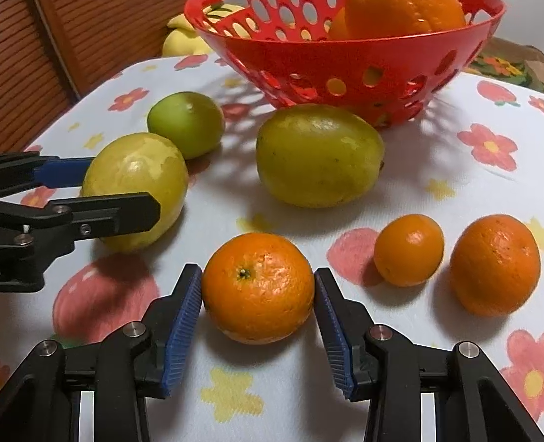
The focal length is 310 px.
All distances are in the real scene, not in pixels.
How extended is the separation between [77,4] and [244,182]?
81.5cm

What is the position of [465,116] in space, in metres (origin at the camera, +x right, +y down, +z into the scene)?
(0.165, -0.083, 0.208)

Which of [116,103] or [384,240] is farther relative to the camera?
[116,103]

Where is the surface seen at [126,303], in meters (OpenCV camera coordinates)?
(-0.078, 0.046, 0.148)

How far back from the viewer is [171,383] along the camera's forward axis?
69mm

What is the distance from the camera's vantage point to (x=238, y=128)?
0.770 feet

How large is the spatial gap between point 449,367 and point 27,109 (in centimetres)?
88.5

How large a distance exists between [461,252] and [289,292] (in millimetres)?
76

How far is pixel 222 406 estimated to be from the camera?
11.1 cm

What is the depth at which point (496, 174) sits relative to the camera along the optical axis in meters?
0.166

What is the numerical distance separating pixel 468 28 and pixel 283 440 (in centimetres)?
19.6

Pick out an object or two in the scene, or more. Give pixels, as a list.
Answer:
- basket (452, 28)

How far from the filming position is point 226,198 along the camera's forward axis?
186 mm

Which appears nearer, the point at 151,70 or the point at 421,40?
the point at 421,40

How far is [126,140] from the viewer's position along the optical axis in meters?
0.147

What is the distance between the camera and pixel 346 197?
0.149 m

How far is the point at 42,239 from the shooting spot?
84 mm

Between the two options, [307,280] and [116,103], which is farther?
[116,103]
